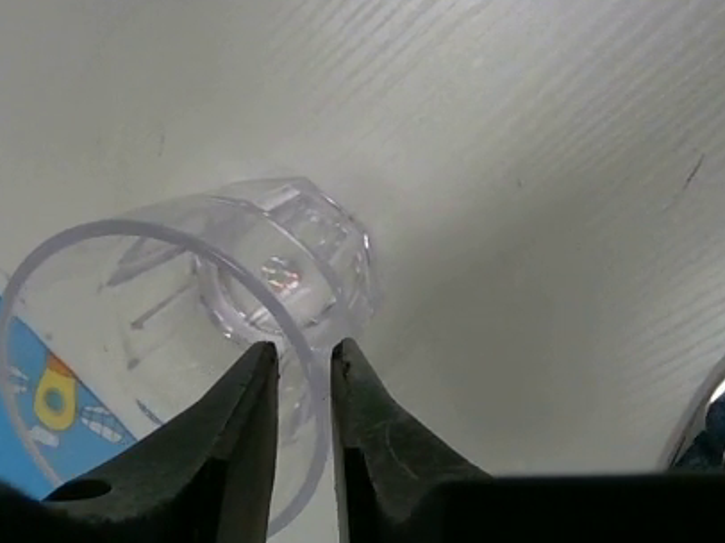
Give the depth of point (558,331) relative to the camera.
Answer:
That's 22.6 cm.
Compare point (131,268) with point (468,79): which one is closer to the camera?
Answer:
Pretty sure it's point (468,79).
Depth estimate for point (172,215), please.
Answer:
That's 24.1 cm.
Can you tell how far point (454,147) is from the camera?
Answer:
21.5 cm, roughly.
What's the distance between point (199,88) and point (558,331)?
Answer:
About 13.9 cm.
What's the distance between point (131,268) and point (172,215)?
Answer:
My estimate is 2.9 cm.
